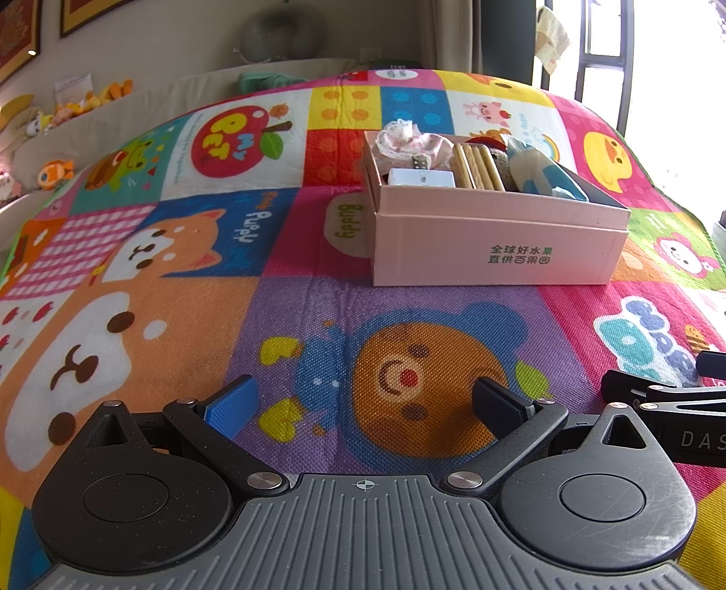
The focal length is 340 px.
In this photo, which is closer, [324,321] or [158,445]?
[158,445]

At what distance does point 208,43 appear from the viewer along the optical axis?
0.942 m

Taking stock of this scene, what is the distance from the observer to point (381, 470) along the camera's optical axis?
12.5 cm

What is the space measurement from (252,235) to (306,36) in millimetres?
1090

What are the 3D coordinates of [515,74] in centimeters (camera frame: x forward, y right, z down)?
(82.7, 48.6, -71.7)

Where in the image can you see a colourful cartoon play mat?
(190, 299)

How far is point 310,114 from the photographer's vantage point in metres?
0.413

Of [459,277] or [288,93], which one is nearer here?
[459,277]

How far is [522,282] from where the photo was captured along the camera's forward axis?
0.736 feet

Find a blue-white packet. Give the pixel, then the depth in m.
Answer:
[540,175], 0.238 m

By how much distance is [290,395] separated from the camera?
154 mm

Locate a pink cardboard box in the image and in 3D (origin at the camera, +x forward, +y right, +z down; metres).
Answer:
[494,245], at (0.205, 0.084, -0.035)

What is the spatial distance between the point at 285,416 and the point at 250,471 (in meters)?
0.082

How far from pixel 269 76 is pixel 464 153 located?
2.974 ft

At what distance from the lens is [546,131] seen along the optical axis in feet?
1.388

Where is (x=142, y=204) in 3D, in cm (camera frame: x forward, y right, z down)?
(38.1, -30.3, -13.0)

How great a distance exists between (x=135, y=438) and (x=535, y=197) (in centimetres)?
22.6

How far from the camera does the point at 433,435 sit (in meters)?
0.138

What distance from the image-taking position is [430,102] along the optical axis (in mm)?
426

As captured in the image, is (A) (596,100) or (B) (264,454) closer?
(B) (264,454)

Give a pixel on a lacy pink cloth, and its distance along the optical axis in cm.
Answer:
[408, 140], 25.9 cm
